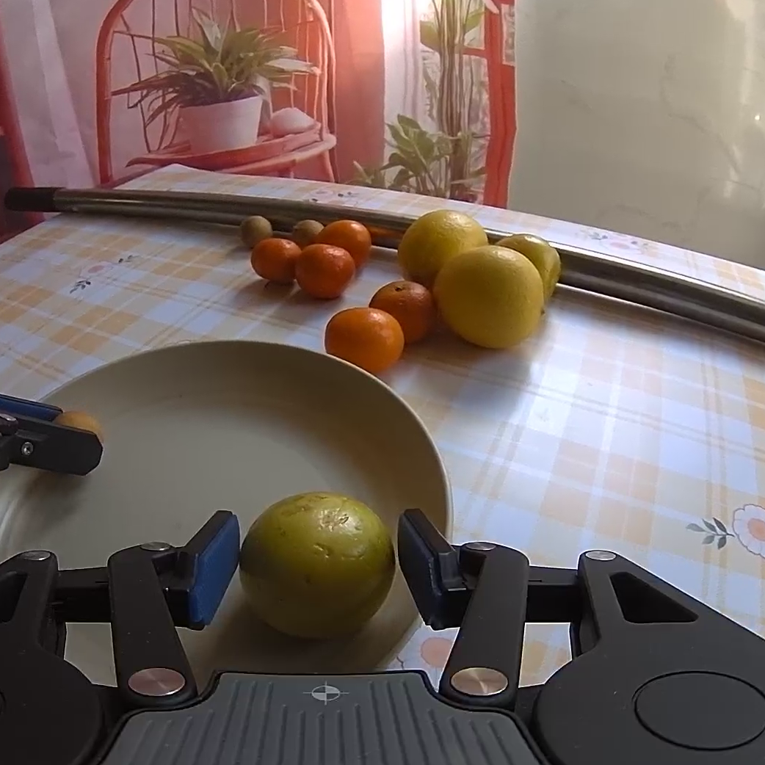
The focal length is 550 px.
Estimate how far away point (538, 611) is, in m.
0.09
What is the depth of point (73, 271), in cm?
42.9
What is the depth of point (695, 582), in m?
0.17
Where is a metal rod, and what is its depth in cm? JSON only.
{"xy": [631, 282], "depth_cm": 31.5}
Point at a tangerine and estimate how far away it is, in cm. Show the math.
Position in the image: (366, 338)
Edge pixels: (330, 320), (401, 353)
Size in the image = √((401 - 330)² + (353 - 320)²) = 78 px
True size ≈ 3.9 cm
Depth = focal length · true size / size in the image = 550 · 3.9 / 78 = 27.5 cm
